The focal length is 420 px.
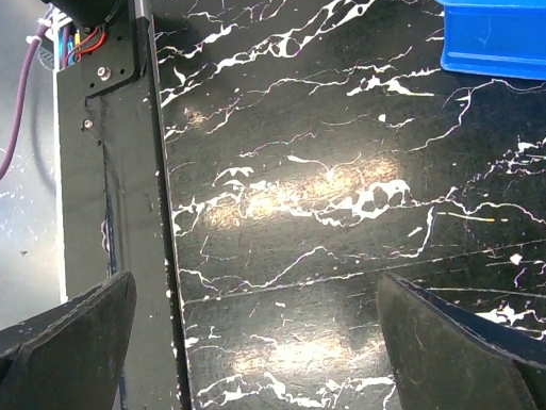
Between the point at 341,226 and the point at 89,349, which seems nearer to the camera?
the point at 89,349

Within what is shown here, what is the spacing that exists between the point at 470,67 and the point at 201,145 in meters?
0.224

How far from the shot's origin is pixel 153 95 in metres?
0.415

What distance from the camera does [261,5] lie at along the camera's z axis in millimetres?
389

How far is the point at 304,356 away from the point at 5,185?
1.283 ft

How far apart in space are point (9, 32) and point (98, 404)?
1.874 ft

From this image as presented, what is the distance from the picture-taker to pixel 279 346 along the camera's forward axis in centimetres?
31.7

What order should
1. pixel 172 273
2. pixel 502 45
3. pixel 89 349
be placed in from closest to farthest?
pixel 89 349, pixel 502 45, pixel 172 273

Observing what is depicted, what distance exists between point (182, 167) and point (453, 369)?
1.074ft

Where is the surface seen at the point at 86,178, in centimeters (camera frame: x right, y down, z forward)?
(-19.1, -2.7, 42.1)

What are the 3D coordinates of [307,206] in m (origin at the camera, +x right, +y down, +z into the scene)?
(0.027, 0.001, 0.333)

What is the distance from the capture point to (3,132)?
487mm

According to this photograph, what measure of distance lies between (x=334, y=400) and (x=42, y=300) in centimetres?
30.8

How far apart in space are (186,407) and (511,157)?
310 mm

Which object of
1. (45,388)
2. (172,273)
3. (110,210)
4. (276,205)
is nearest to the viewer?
(45,388)

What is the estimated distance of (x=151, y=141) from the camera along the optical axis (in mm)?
401

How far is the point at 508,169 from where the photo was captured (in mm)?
286

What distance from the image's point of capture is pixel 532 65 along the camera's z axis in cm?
28.0

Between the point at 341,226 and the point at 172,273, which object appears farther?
the point at 172,273

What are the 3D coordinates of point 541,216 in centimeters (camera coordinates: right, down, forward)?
(17.4, 0.8, 27.3)

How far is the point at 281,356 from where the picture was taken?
1.033 ft

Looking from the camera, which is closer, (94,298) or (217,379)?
(94,298)

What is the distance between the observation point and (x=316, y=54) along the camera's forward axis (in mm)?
358
